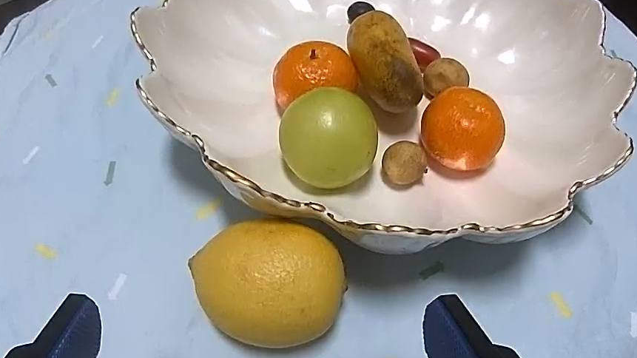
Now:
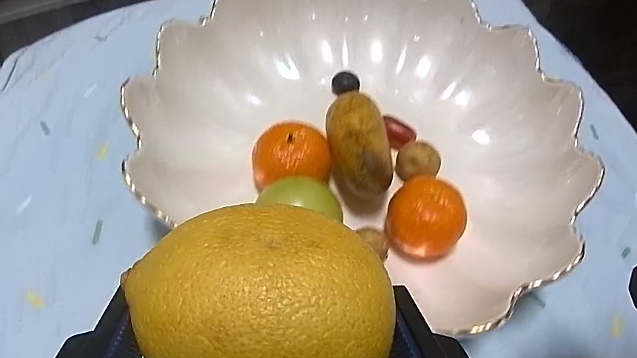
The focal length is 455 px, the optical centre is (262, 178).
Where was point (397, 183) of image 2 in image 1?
[426, 99]
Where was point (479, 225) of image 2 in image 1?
[515, 141]
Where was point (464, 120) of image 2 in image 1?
[486, 44]
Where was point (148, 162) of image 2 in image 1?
[163, 84]
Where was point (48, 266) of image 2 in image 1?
[58, 213]
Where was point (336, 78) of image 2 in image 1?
[351, 8]
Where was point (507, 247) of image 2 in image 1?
[545, 160]
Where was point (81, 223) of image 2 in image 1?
[92, 166]
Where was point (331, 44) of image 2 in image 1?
out of view
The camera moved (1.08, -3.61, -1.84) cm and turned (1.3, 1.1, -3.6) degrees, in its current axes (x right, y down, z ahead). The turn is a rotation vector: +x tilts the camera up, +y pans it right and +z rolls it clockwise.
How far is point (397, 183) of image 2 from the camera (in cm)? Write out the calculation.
Match in image 1: (426, 99)
Lens distortion: too large to triangulate
Depth ≈ 28.1 cm
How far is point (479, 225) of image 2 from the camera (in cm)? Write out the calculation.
Match in image 1: (515, 141)
Lens distortion: too large to triangulate
Depth ≈ 25.8 cm
